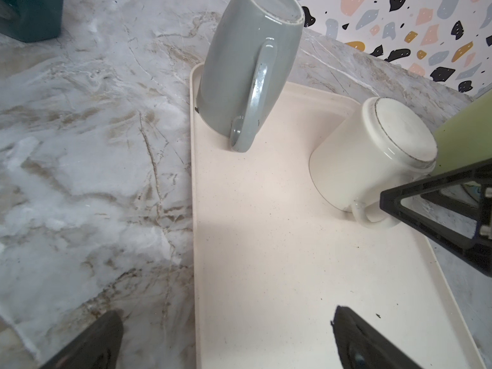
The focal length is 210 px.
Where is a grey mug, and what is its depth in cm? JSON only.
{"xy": [257, 36], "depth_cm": 15.5}
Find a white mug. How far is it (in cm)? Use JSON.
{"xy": [378, 152], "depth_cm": 18.1}
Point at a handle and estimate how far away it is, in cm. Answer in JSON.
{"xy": [246, 124], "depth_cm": 17.6}
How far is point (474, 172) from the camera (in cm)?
13.4
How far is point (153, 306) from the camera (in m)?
0.15
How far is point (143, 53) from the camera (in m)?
0.24
